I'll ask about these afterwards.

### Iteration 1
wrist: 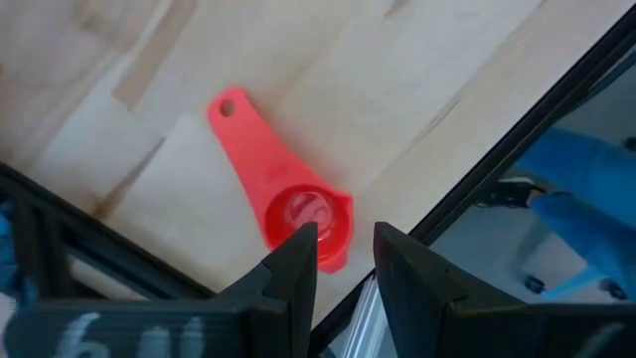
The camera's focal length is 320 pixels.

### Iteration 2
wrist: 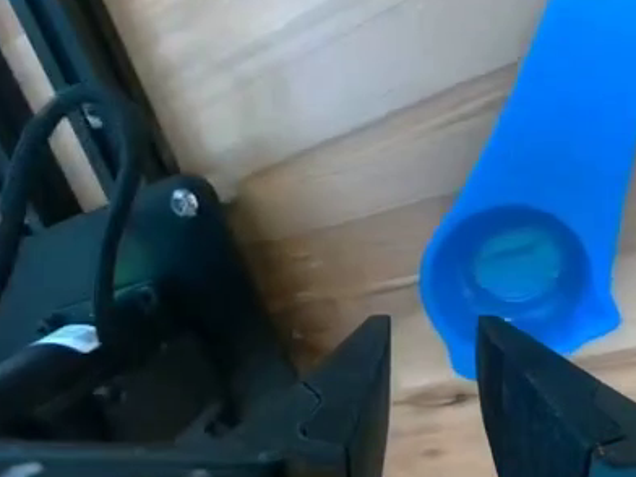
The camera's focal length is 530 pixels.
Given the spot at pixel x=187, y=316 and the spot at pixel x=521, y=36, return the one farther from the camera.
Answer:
The spot at pixel x=187, y=316.
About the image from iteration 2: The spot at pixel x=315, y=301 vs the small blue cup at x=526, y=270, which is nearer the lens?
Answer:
The small blue cup at x=526, y=270.
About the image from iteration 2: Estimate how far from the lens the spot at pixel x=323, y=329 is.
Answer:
20.9cm.
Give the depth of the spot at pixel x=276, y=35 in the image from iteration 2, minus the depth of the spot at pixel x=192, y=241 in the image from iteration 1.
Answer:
-6.8cm.
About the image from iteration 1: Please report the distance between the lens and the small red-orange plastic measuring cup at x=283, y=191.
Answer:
21.2cm.
